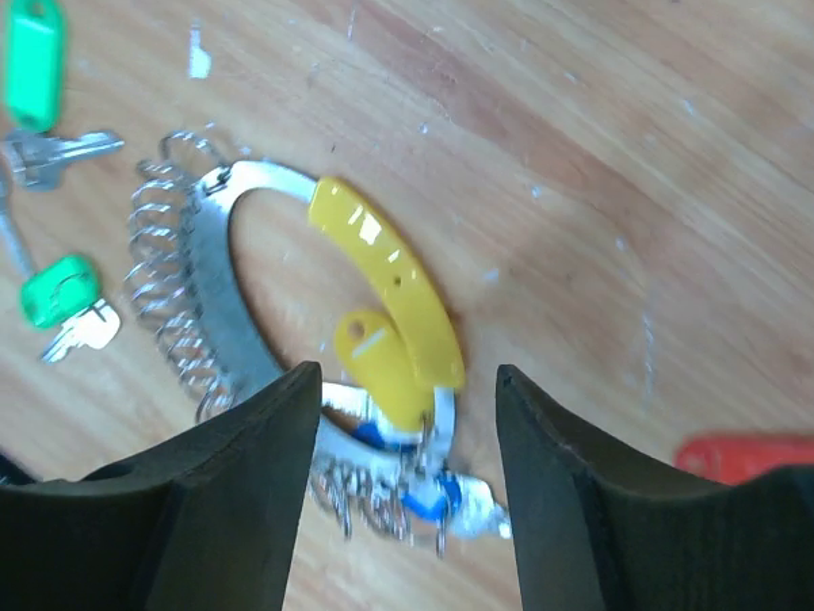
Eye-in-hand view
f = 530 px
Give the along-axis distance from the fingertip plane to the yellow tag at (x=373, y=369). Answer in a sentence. Along the gripper's pointing direction, the yellow tag at (x=373, y=369) lies ahead of the fingertips by 22 mm.
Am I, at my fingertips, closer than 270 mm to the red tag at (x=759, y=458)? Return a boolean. true
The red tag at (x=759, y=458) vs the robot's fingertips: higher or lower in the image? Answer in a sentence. In the image, the red tag at (x=759, y=458) appears lower than the robot's fingertips.
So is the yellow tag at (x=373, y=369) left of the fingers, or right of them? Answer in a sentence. To reach the yellow tag at (x=373, y=369), the hand has to go left.
